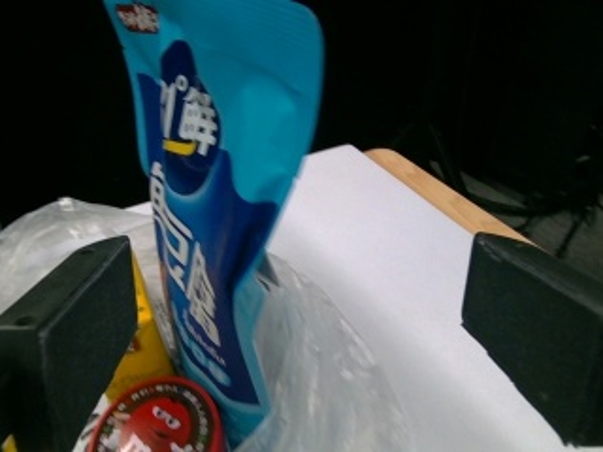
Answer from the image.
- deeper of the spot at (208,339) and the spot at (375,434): spot at (375,434)
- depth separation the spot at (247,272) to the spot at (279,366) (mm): 70
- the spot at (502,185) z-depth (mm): 1572
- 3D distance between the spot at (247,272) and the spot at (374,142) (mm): 1361
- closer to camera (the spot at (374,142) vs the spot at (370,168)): spot at (370,168)
